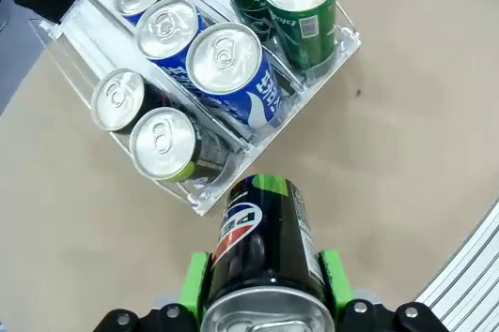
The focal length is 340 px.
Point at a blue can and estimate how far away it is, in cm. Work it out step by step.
Pixel: (229, 67)
Edge pixels: (217, 101), (262, 49)
Size in the image = sqrt((262 - 217)^2 + (101 - 49)^2) = 69 px
True size: about 4.5 cm
Distance from the camera = focal length * true size / size in the image = 340 * 4.5 / 69 = 22.2 cm
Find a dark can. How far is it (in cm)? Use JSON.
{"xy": [125, 97], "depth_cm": 24.4}
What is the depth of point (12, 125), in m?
0.425
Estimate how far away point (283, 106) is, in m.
0.322
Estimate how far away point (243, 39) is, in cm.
21.4
